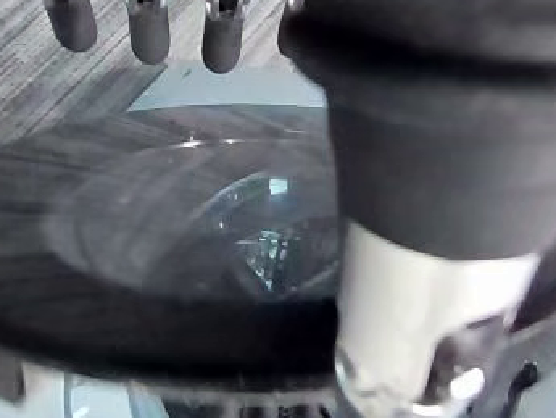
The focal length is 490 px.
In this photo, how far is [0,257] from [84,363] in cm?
5.9

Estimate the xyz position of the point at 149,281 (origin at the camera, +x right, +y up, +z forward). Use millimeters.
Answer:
(-44, -25, 164)

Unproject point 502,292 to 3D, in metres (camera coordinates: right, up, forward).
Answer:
(0.034, -0.013, 0.083)

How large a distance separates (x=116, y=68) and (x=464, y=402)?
70.3 cm

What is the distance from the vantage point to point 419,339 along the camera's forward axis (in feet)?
0.30

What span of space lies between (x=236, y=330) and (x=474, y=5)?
116 millimetres

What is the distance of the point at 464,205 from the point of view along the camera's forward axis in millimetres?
68

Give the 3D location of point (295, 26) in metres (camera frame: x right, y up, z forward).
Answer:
(0.002, 0.023, 0.061)

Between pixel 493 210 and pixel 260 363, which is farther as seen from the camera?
pixel 260 363

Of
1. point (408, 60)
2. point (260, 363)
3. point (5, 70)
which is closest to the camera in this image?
point (408, 60)

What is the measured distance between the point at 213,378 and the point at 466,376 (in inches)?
2.60

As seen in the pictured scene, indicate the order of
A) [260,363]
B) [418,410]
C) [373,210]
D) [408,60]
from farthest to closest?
1. [260,363]
2. [418,410]
3. [373,210]
4. [408,60]

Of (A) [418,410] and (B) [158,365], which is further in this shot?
(B) [158,365]

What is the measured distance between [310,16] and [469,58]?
0.02 metres

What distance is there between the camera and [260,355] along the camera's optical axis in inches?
5.36

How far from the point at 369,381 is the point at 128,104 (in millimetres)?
704

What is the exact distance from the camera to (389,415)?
0.349 ft

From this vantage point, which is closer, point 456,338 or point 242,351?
point 456,338

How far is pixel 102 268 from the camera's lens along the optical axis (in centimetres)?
16.7

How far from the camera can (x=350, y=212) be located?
0.266ft

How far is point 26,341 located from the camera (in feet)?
0.49

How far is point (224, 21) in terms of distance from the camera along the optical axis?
0.19m

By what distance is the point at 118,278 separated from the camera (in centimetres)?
16.4
